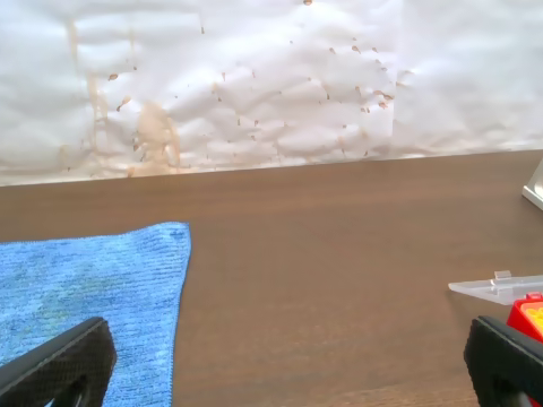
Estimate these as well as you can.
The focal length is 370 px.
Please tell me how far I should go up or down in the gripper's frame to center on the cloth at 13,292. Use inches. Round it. down: 6 in
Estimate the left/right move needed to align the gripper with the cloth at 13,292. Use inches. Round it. left: 11 in
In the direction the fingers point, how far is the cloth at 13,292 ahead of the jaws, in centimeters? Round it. 19 cm
